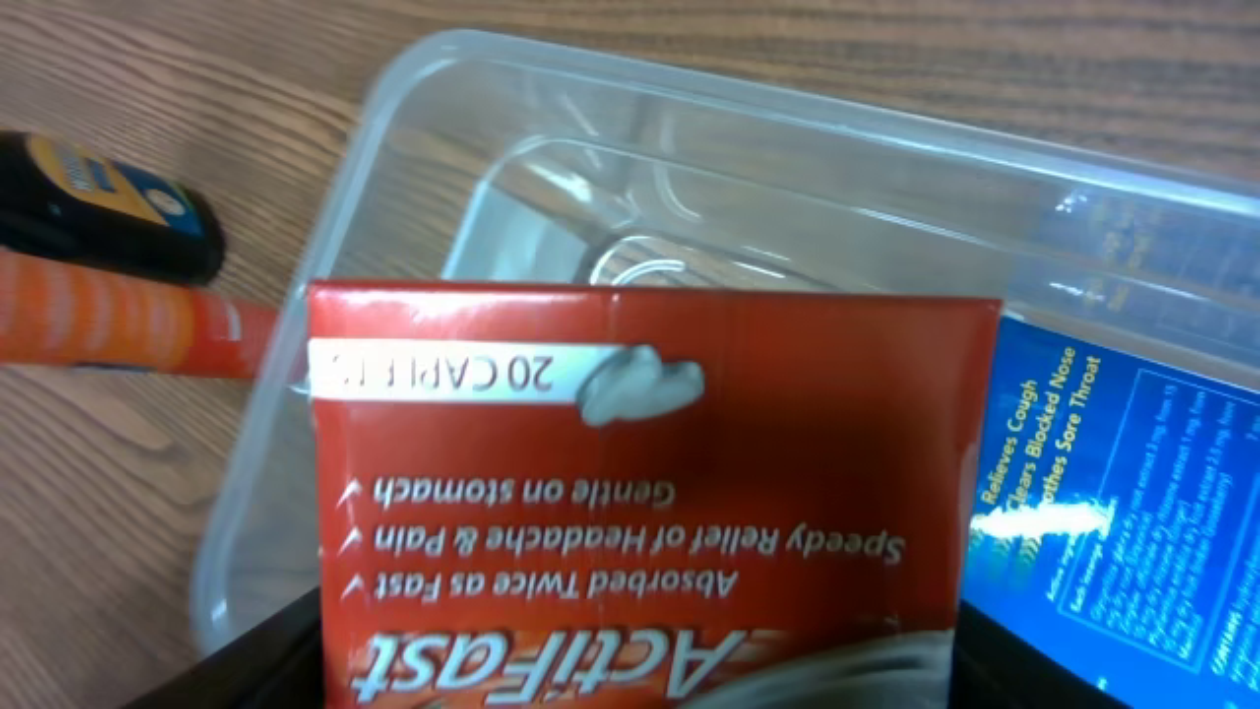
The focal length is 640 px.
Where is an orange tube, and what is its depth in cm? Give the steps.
Position in the image: (85, 316)
Opposite edges: (132, 367), (139, 278)
Size in the image = sqrt((139 - 132)^2 + (367 - 278)^2) = 89 px
Actual size ≈ 2.5 cm
Depth = focal length * actual size / size in the image = 640 * 2.5 / 89 = 18.0 cm
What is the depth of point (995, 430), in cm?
16.2
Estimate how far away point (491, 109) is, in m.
0.239
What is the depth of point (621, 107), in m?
0.220
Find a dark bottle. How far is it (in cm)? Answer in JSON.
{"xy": [93, 213], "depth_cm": 22.5}
